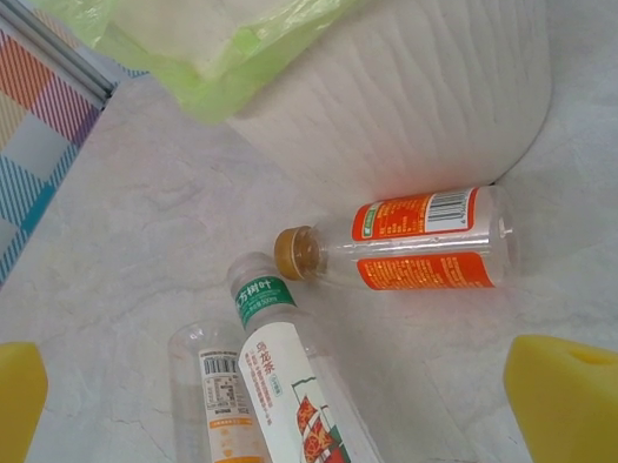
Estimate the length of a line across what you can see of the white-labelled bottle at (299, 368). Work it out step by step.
Physical size ≈ 5.4 cm
Edge pixels: (248, 392), (332, 353)
Size in pixels = √((332 - 248)² + (392 - 353)²) = 93 px
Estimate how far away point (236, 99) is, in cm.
23.0
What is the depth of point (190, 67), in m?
0.238
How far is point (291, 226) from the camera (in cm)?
40.6
